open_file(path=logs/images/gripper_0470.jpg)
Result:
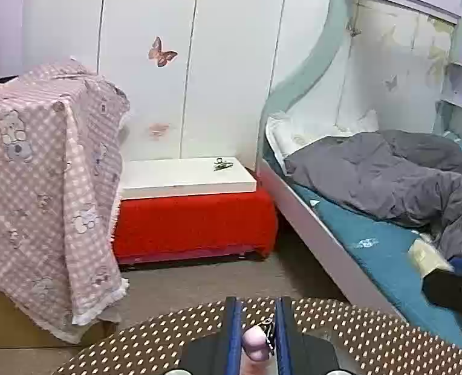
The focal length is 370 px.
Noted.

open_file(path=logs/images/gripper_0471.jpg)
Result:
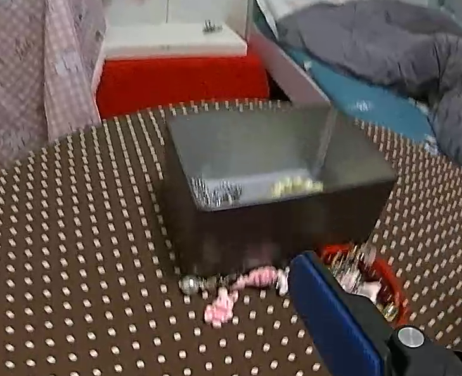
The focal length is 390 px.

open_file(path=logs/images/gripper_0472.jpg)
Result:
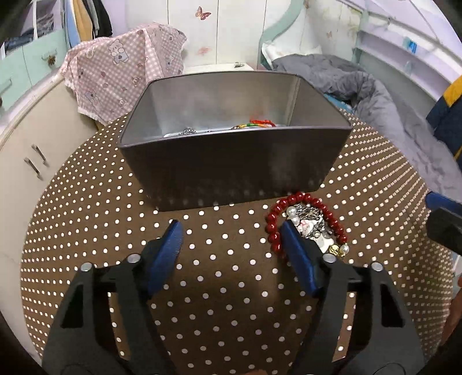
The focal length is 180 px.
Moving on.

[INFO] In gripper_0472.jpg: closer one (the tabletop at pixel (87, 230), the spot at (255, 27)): the tabletop at pixel (87, 230)
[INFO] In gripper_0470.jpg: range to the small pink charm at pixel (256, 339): 12 centimetres
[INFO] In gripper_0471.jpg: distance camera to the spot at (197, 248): 22 centimetres
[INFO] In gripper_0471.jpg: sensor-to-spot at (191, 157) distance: 30 centimetres
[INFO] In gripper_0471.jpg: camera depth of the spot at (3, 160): 96 centimetres
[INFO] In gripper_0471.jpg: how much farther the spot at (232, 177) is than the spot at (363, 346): 24 centimetres
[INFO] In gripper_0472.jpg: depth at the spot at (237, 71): 14 centimetres
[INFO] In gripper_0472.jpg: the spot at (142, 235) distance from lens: 12 centimetres
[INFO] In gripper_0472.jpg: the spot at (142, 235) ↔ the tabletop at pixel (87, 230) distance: 6 centimetres
